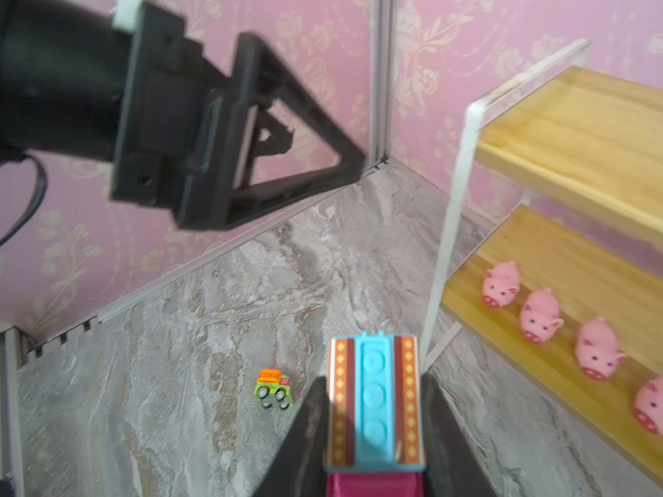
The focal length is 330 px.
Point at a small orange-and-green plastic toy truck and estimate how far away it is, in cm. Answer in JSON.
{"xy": [273, 387], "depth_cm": 40.6}
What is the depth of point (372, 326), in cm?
49.4
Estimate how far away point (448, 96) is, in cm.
63.5
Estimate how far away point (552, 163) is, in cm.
20.7
